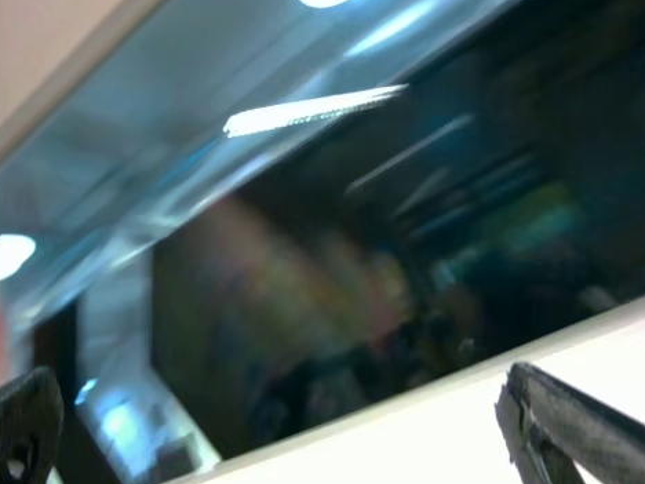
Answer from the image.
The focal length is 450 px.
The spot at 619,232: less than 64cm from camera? no
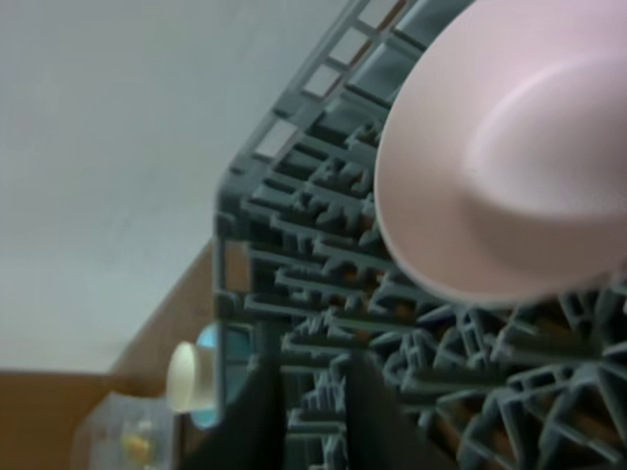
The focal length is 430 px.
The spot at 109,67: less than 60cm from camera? yes
